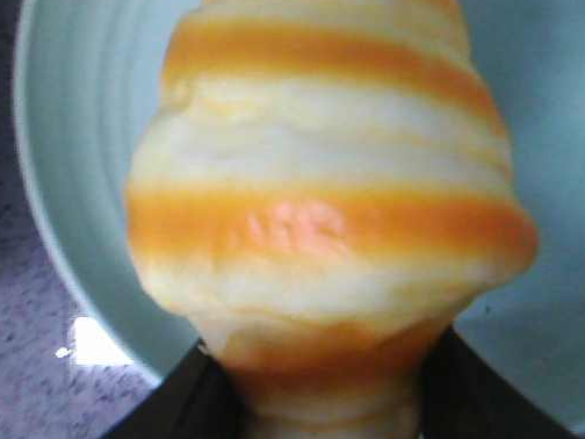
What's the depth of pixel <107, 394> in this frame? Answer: 0.192 meters
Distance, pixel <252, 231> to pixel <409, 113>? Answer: 0.028 meters
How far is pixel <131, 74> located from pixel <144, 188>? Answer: 0.100 meters
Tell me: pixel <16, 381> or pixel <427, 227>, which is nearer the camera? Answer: Pixel <427, 227>
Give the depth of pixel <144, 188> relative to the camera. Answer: 0.087 meters
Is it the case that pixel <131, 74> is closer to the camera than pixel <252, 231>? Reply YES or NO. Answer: NO
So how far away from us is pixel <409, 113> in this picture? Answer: 0.080 meters
